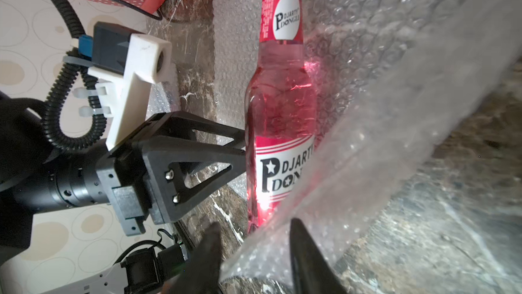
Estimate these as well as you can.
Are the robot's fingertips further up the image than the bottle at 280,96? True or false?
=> False.
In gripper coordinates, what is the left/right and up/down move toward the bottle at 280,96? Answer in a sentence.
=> To line the gripper up with the bottle at 280,96 in its own frame, it should move 1.5 cm right and 4.4 cm up.
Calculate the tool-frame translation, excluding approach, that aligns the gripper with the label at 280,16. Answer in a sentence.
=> In the tool frame, pointing the fingers straight at the label at 280,16 calls for a shift of 1.4 cm right and 8.5 cm up.
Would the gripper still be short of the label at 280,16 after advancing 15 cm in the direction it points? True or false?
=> false
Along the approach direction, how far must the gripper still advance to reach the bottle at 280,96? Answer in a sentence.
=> To be level with the bottle at 280,96, the gripper must still advance 5.3 cm.
